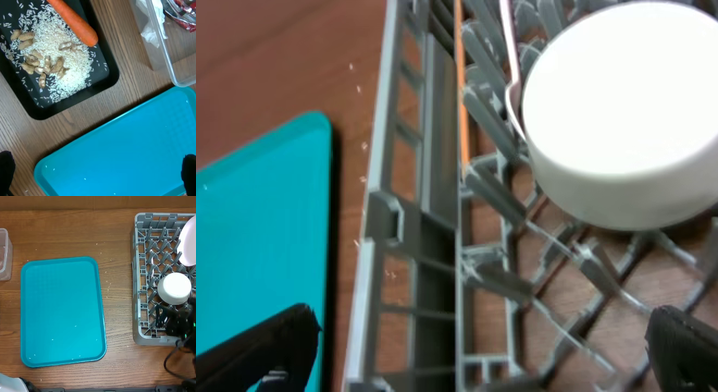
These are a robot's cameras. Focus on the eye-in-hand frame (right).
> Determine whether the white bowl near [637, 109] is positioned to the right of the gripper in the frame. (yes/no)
yes
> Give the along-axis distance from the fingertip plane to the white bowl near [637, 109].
I'd say 8.3 cm.
